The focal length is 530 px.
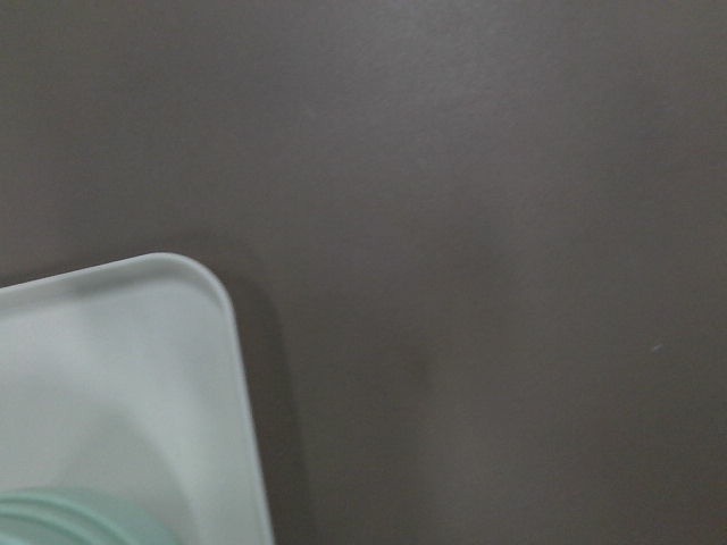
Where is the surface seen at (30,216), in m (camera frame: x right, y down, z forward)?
(-0.165, -0.027, 0.258)

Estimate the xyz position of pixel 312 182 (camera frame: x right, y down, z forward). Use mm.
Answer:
(-25, -42, 248)

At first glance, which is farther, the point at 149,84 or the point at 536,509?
the point at 149,84

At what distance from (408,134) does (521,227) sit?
6.8 centimetres

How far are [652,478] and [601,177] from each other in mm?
134

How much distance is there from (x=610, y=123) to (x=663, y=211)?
0.047 m

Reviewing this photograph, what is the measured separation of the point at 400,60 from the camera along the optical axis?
0.248 m

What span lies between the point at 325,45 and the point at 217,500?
21.9 centimetres

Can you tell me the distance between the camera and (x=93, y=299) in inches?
9.90

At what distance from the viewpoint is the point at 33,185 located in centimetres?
25.9

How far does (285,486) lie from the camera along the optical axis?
0.240 meters

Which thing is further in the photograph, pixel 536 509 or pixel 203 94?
pixel 203 94

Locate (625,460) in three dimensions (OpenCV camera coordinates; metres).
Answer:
(0.114, 0.083, 0.229)

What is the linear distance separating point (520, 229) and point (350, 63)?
11.2cm

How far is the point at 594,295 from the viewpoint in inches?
9.24

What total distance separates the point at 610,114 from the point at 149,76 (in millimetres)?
220

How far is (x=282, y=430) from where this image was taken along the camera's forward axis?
0.792 feet

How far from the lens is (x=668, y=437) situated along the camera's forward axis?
0.228 m

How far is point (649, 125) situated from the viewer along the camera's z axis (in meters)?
0.237

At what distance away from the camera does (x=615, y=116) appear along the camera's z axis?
23.9 cm

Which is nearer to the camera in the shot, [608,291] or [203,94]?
[608,291]
